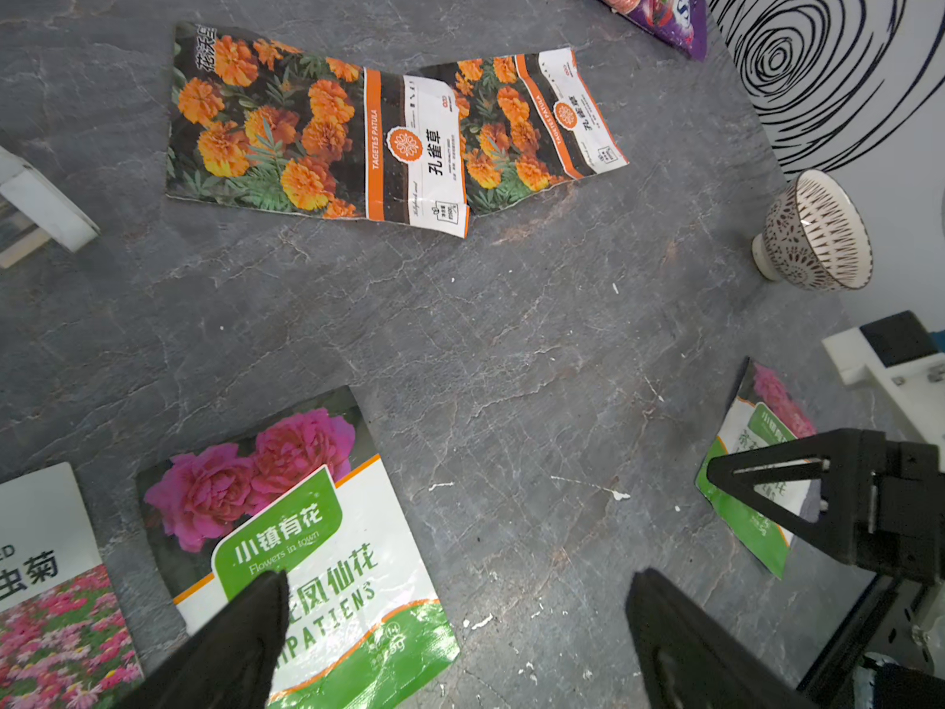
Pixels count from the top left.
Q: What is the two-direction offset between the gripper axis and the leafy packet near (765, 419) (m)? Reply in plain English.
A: Aligning the claw with the leafy packet near (765, 419) in the gripper frame takes 0.281 m right and 0.121 m down.
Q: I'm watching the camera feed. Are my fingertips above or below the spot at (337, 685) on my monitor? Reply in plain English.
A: In the camera image, the fingertips are above the spot at (337, 685).
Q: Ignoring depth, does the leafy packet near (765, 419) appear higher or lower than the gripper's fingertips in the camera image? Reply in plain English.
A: The leafy packet near (765, 419) is higher in the camera image.
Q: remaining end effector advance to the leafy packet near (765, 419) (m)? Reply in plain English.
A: The forward distance from the fingertips along the tool axis to the leafy packet near (765, 419) is 0.235 m.
